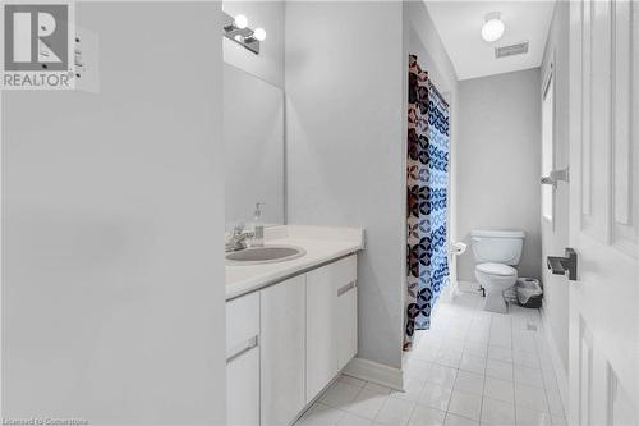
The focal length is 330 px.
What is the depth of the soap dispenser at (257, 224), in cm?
191.7
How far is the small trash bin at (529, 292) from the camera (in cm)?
323.7
